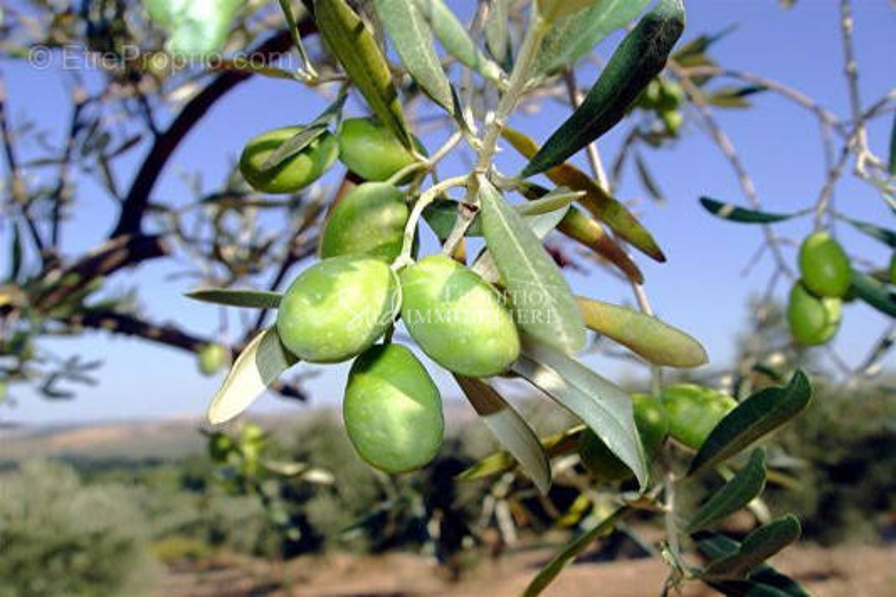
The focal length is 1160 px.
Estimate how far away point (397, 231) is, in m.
0.24
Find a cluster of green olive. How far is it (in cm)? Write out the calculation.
Pixel: (379, 298)
Endpoints: (321, 137), (436, 449)
Span in pixels = √((436 - 321)² + (449 - 137)²) = 333 px
Physical span ≈ 6.5 cm
Distance = focal length · physical span / span in pixels = 1160 · 6.5 / 333 = 22.6 cm
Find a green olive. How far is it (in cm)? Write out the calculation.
Pixel: (392, 409)
Endpoints: (377, 345), (407, 470)
Span in pixels = √((407 - 377)² + (470 - 345)²) = 129 px
Physical span ≈ 2.5 cm
Distance = focal length · physical span / span in pixels = 1160 · 2.5 / 129 = 22.5 cm
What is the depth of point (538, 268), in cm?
20.3
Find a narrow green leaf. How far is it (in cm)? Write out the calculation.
Pixel: (530, 274)
Endpoints: (479, 179), (572, 352)
Span in pixels = √((572 - 479)² + (352 - 179)²) = 196 px
Physical span ≈ 3.5 cm
Distance = focal length · physical span / span in pixels = 1160 · 3.5 / 196 = 20.7 cm
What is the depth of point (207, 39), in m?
0.21
